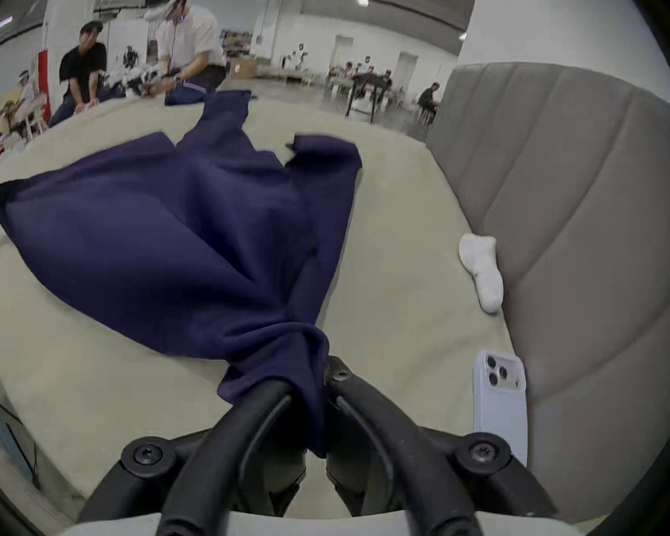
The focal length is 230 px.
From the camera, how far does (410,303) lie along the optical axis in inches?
9.60

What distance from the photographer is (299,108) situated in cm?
75.0

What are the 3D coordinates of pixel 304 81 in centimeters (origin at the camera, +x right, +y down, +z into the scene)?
(-86.6, -613.8, 590.5)

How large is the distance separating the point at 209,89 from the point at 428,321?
3.733ft

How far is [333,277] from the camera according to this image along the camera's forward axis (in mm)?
235

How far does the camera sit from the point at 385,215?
0.347 metres

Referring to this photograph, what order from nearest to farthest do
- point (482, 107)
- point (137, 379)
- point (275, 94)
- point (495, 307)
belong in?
point (137, 379), point (495, 307), point (482, 107), point (275, 94)

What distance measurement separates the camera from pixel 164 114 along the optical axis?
1.609ft

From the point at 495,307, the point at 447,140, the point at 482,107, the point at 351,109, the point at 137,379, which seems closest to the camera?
the point at 137,379

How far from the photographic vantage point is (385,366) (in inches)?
7.44

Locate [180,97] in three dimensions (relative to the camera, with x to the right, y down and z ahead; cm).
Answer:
(-56.0, -63.2, 56.1)

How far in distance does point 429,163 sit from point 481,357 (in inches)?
23.83

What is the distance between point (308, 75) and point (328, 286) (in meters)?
8.404

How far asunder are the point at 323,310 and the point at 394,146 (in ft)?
2.103

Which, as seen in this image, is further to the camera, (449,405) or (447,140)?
(447,140)

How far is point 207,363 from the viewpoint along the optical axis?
156 mm

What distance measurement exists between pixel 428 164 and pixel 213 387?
28.79 inches

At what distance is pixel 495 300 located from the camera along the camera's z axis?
258mm

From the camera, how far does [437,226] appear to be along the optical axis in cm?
37.3

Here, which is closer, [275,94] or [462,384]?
[462,384]

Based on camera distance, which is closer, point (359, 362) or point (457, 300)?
point (359, 362)

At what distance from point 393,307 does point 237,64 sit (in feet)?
26.884

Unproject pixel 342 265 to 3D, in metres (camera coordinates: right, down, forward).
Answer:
(0.008, -0.003, 0.252)
